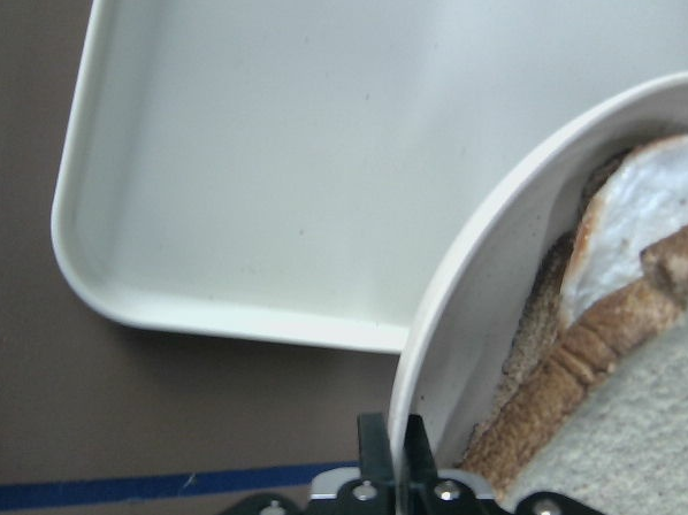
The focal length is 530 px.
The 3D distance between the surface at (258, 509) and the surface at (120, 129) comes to 14 cm.
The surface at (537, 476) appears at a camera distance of 17 cm.
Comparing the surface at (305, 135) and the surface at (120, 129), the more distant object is the surface at (305, 135).
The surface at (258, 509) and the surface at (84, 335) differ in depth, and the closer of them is the surface at (258, 509).
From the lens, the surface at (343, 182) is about 23 cm away.
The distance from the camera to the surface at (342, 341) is 24 cm.
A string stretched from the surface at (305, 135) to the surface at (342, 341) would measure 9 cm.
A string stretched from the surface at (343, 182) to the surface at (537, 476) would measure 13 cm.
